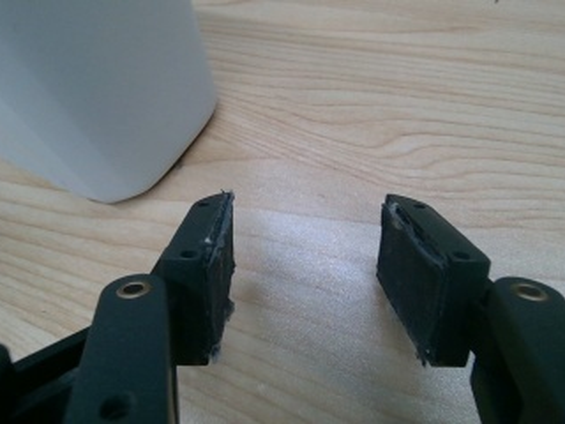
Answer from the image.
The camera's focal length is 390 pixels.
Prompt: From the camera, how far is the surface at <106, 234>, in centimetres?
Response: 13.3

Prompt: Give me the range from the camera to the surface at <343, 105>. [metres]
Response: 0.152

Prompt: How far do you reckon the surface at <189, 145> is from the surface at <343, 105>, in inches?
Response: 2.5

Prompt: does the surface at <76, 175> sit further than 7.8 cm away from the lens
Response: yes

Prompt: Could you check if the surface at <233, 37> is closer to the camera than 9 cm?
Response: no

